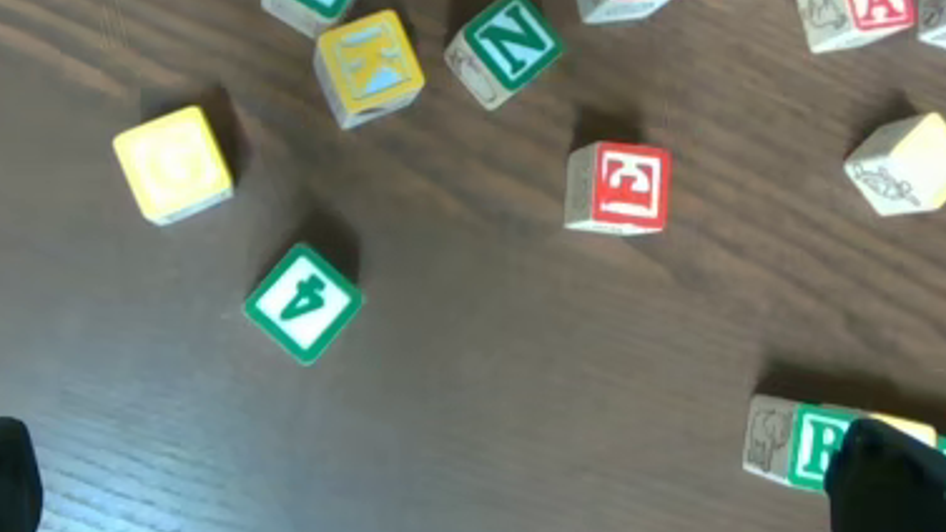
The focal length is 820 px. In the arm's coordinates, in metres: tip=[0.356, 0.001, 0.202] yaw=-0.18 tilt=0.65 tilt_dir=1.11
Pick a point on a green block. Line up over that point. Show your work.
Green block: pixel (302, 304)
Where the gripper would land: (310, 365)
Error right in the picture ≈ -0.004 m
Error up in the picture ≈ 0.020 m
Picture right, in the arm's axes = (cos(yaw), sin(yaw)) = (cos(-0.18), sin(-0.18)) = (0.984, -0.179)
Picture up, in the arm's axes = (-sin(yaw), cos(yaw)) = (0.179, 0.984)
Move = error right × picture right + error up × picture up = -0.004 × (0.984, -0.179) + 0.020 × (0.179, 0.984) = (0.000, 0.020) m
Target = tip + move = (0.356, 0.001) + (0.000, 0.020) = (0.356, 0.021) m
Distance to move = √(0.000² + 0.020²) = 0.02000 m
Lined up already (within 0.02 m)? 0.02000 ≥ 0.02, so no
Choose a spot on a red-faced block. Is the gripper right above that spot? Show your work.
Red-faced block: pixel (618, 174)
Where the gripper would land: (310, 365)
Error right in the picture ≈ 0.108 m
Error up in the picture ≈ 0.069 m
Picture right, in the arm's axes = (cos(yaw), sin(yaw)) = (cos(-0.18), sin(-0.18)) = (0.984, -0.179)
Picture up, in the arm's axes = (-sin(yaw), cos(yaw)) = (0.179, 0.984)
Move = error right × picture right + error up × picture up = 0.108 × (0.984, -0.179) + 0.069 × (0.179, 0.984) = (0.119, 0.049) m
Target = tip + move = (0.356, 0.001) + (0.119, 0.049) = (0.475, 0.050) m
Distance to move = √(0.119² + 0.049²) = 0.129 m
Lined up (within 0.02 m)? 0.129 ≥ 0.02, so no
